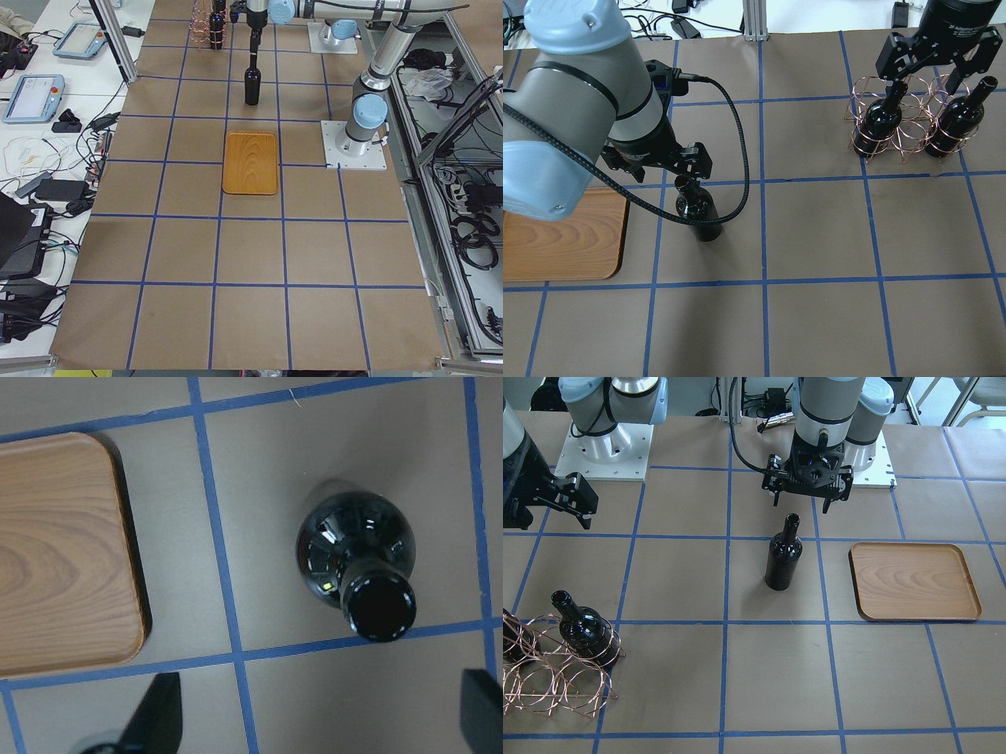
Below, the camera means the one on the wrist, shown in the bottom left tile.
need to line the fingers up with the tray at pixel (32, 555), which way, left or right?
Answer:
Should be left.
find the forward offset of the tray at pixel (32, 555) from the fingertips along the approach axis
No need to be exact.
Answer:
0.27 m.
